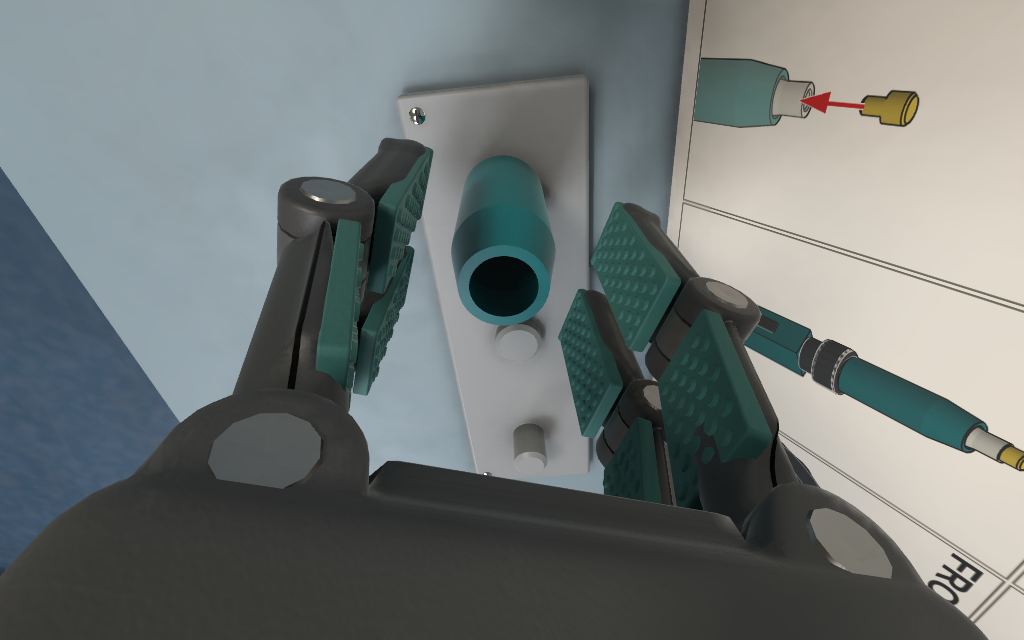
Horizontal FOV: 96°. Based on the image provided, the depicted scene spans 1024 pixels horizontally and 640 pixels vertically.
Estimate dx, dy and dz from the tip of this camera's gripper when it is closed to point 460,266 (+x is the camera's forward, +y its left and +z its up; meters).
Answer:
(-0.005, 0.012, 0.003)

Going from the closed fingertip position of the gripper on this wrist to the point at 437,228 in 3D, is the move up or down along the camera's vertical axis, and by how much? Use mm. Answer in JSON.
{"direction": "up", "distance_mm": 27}

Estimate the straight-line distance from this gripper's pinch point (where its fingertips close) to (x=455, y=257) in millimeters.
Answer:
16

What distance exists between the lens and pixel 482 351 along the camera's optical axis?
0.23 meters

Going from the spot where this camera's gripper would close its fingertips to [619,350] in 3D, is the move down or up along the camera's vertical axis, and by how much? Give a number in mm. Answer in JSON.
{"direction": "down", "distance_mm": 19}

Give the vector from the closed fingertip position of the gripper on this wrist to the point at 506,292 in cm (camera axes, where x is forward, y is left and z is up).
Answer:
(2.0, 0.0, -0.2)

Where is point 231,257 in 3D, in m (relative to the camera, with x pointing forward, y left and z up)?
(0.209, 0.126, 0.028)

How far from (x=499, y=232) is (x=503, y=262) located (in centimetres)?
4.4

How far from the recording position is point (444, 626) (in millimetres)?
29

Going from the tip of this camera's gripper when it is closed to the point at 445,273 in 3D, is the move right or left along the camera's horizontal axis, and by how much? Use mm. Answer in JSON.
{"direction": "left", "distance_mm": 27}

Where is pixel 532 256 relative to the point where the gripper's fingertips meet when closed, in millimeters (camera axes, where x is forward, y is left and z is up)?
(-8, -8, 6)

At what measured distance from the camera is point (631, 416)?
0.354 ft

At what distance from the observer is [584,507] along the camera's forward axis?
46 mm

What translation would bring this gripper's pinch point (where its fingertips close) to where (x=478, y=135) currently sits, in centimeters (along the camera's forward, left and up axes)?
(4.5, 1.0, 5.8)

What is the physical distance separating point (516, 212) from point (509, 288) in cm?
2.8

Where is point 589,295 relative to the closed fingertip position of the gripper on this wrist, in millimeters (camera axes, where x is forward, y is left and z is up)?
(16, -26, -3)

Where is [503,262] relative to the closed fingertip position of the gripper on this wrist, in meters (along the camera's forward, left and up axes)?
(0.038, 0.001, 0.010)

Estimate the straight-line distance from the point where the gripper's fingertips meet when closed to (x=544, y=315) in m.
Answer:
0.09

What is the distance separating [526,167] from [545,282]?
68 mm

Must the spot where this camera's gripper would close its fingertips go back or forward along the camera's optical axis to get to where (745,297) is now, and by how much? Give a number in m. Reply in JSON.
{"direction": "back", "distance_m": 0.032}
